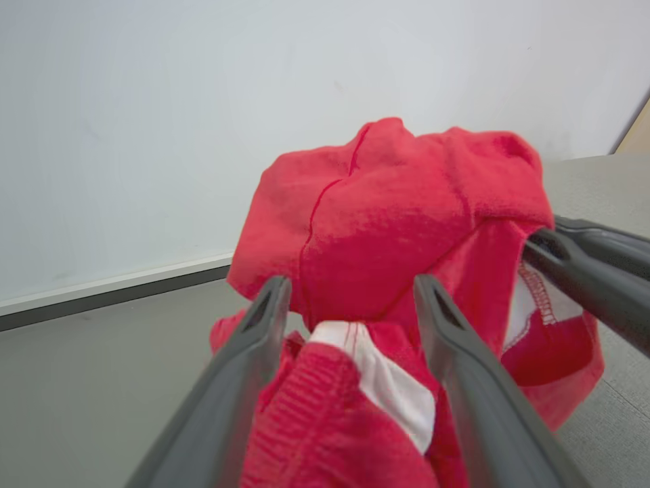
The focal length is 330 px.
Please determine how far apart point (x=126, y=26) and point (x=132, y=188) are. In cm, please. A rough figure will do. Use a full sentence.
The distance separating point (x=126, y=26) and point (x=132, y=188) is roughly 25 centimeters.
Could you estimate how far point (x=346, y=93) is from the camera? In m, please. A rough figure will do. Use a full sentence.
The camera is separated from point (x=346, y=93) by 0.69 meters.
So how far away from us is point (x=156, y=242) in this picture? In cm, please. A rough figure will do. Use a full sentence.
Looking through the camera, point (x=156, y=242) is about 69 centimeters away.
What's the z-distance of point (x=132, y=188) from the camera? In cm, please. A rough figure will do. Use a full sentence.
Point (x=132, y=188) has a depth from the camera of 61 centimeters.
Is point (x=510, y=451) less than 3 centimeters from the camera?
no
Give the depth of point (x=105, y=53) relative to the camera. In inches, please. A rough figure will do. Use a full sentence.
The distance from the camera to point (x=105, y=53) is 19 inches.
